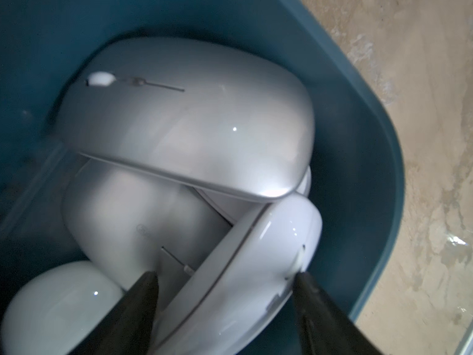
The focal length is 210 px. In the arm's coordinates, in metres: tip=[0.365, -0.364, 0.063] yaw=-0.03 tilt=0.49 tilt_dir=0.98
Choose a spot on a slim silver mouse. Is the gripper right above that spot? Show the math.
Slim silver mouse: at (189, 111)
Spot straight below the gripper: (212, 246)
Offset right in the picture ≈ -0.018 m
Offset up in the picture ≈ 0.068 m
Picture right, in the arm's axes = (cos(yaw), sin(yaw)) = (cos(-0.03), sin(-0.03)) = (1.000, -0.030)
Picture up, in the arm's axes = (-sin(yaw), cos(yaw)) = (0.030, 1.000)
Move = offset right × picture right + offset up × picture up = -0.018 × (1.000, -0.030) + 0.068 × (0.030, 1.000) = (-0.016, 0.069) m
New position = tip + move = (0.365, -0.364) + (-0.016, 0.069) = (0.349, -0.295) m
Length of the move = √((-0.016)² + 0.069²) = 0.071 m
Lined up (within 0.02 m)? 0.071 ≥ 0.02, so no
